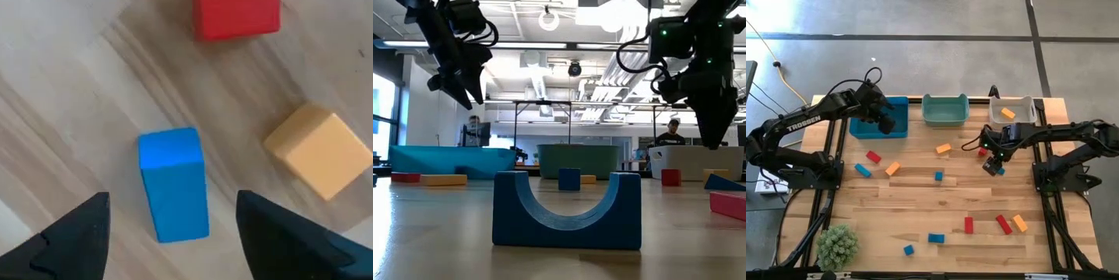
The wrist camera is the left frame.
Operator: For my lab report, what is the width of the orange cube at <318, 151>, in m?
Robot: Around 0.030 metres.
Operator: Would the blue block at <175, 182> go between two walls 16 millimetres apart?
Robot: Nope.
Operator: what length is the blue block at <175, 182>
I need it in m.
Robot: Around 0.064 metres.
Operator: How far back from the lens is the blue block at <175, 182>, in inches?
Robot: Around 6.1 inches.
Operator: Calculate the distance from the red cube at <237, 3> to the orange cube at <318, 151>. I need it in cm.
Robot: Around 7.1 centimetres.
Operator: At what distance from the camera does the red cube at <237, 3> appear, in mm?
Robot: Around 126 millimetres.
